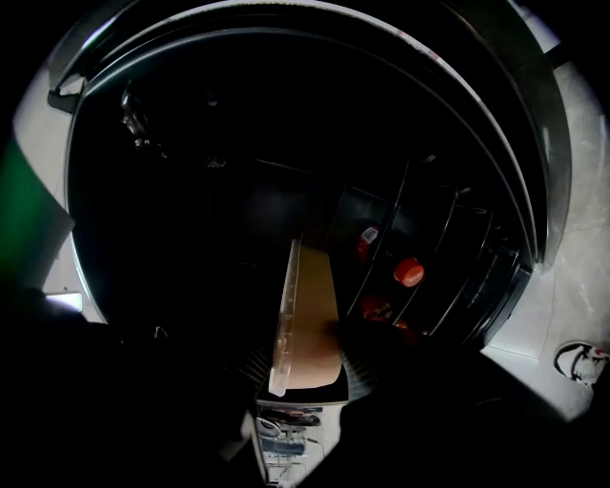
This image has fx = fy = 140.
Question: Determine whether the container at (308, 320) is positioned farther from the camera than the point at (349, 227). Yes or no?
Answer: No.

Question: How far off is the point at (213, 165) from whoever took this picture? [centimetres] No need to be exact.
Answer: 23 centimetres.

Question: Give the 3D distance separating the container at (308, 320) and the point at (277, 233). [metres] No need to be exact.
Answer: 0.33 metres.

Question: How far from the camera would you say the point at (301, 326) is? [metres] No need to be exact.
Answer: 0.10 metres.

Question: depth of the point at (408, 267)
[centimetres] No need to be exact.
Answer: 14 centimetres.

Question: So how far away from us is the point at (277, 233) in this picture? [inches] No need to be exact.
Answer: 16 inches.

